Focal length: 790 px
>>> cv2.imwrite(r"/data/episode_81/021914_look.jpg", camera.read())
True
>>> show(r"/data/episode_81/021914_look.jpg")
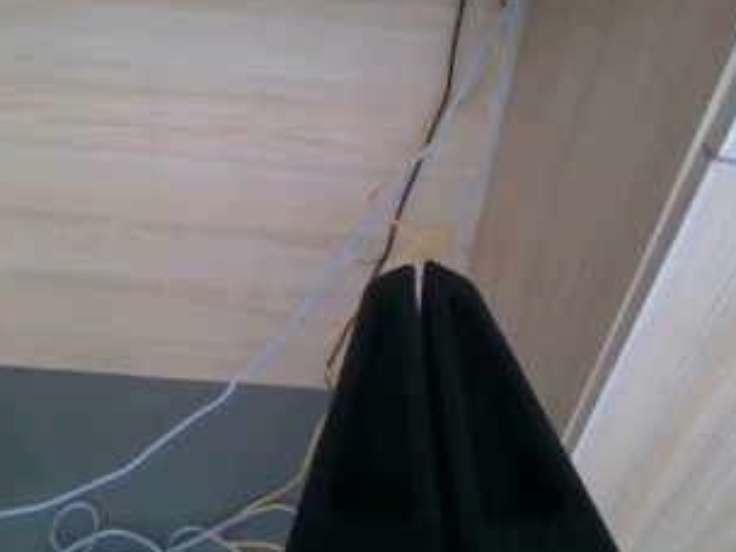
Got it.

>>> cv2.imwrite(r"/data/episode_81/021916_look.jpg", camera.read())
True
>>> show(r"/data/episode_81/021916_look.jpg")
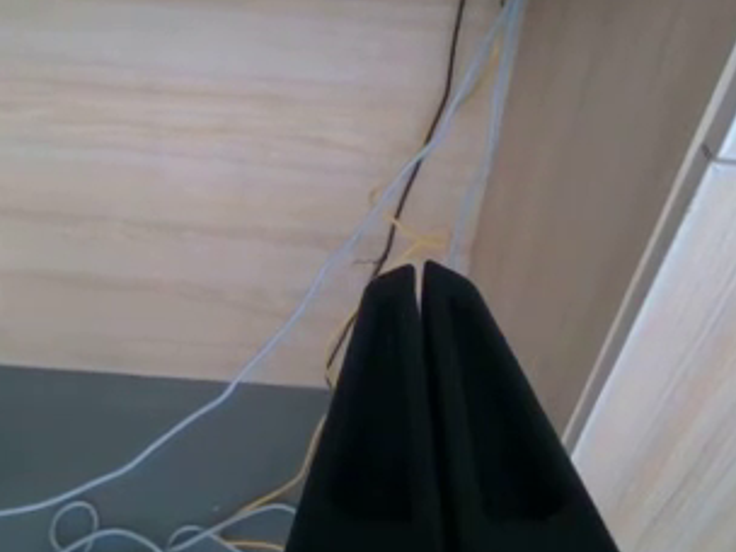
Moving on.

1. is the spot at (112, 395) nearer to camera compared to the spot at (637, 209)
no
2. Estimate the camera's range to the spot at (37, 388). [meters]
roughly 1.239 m
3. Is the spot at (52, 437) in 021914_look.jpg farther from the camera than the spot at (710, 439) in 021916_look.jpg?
yes
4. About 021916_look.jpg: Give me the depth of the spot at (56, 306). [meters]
roughly 1.180 m
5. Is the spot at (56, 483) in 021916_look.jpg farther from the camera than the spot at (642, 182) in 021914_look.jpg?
yes
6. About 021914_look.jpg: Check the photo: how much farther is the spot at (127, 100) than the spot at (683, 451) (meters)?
roughly 0.390 m
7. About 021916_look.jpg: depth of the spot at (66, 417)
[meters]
roughly 1.208 m
